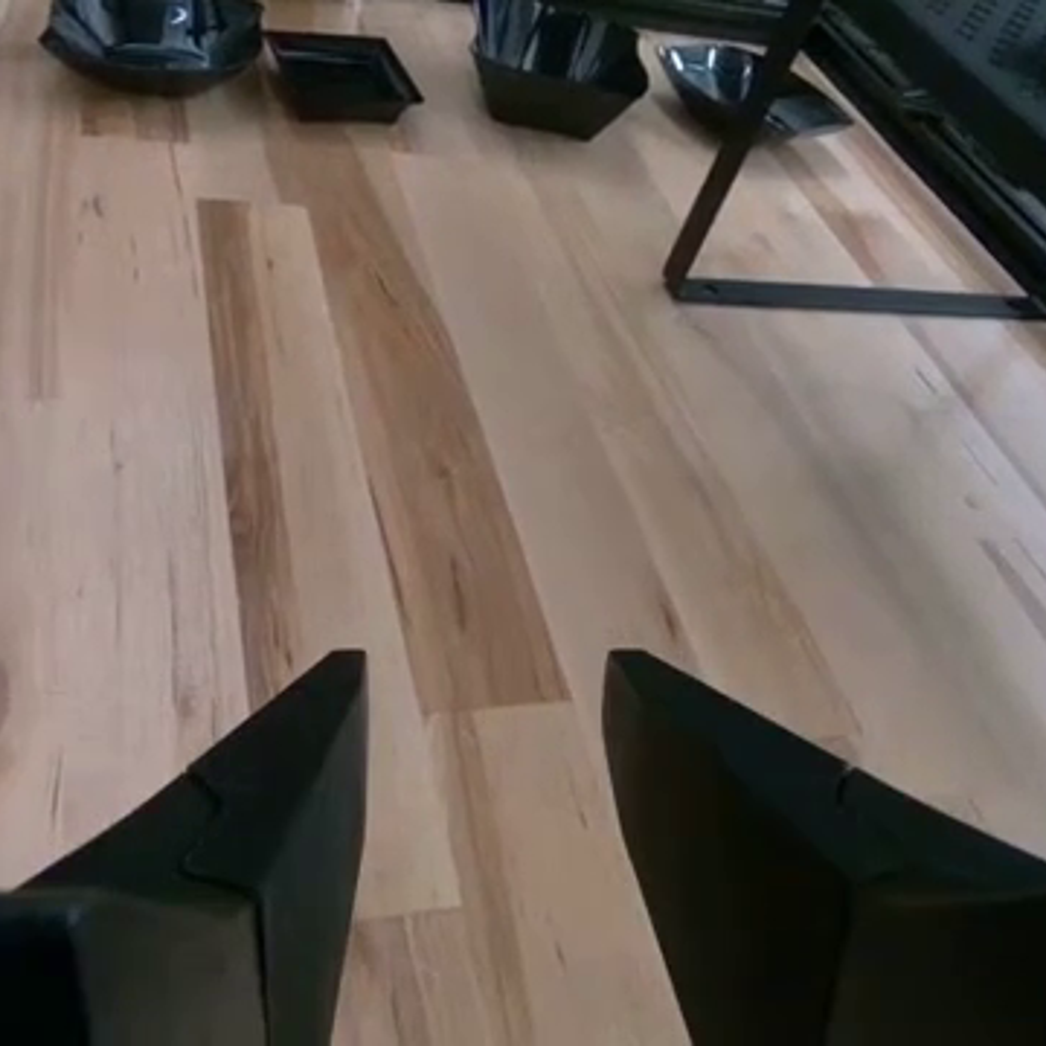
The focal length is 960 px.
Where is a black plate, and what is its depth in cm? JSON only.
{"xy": [344, 74], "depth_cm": 43.8}
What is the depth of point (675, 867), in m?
0.09
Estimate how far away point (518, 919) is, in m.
0.22
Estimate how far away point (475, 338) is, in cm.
35.7
